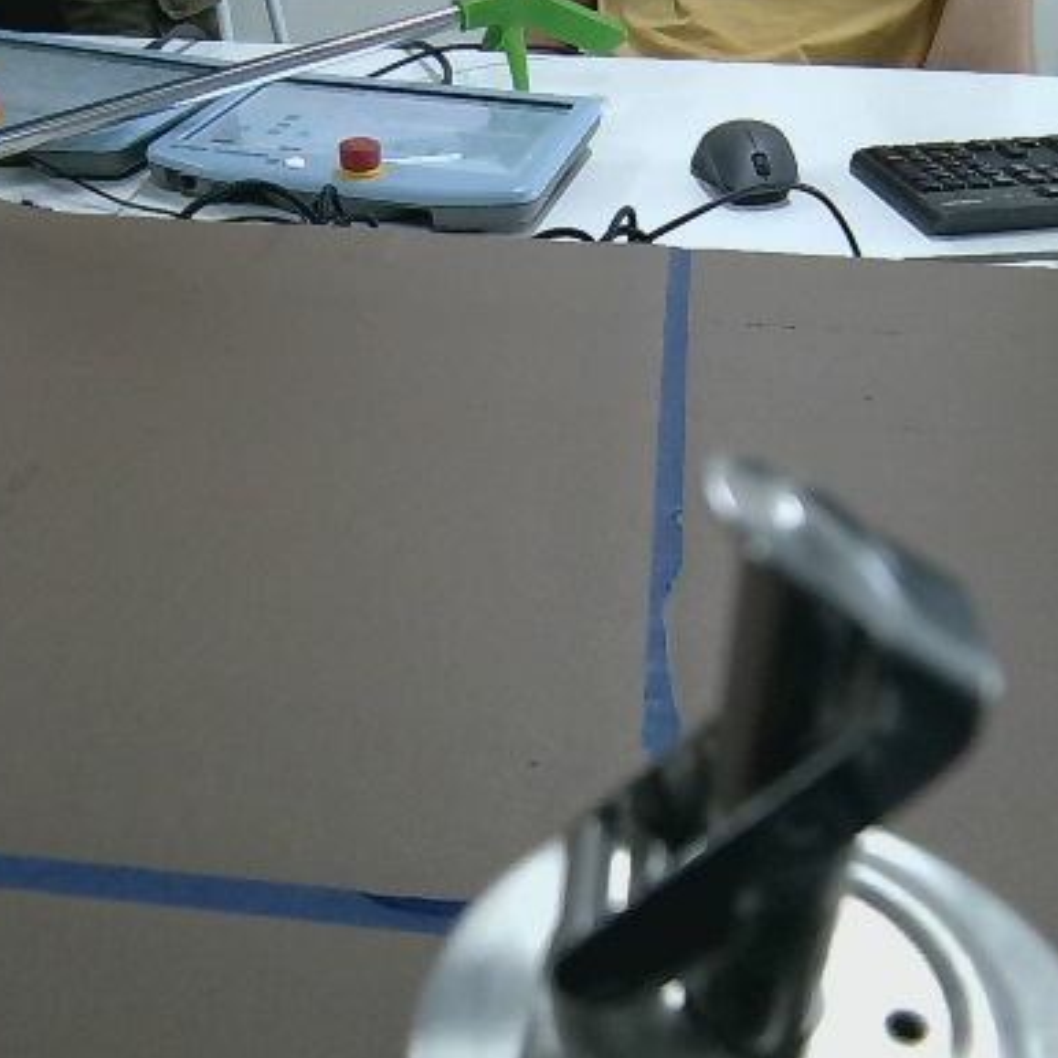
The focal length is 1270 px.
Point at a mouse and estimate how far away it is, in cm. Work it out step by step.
Pixel: (746, 157)
Edge pixels: (692, 161), (796, 161)
Apparent span = 796 - 692 = 104 px
True span ~ 7.8 cm
Distance = focal length * true span / apparent span = 1270 * 7.8 / 104 = 95.2 cm
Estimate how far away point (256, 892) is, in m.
0.30
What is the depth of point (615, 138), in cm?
103.3
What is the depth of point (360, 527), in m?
0.42
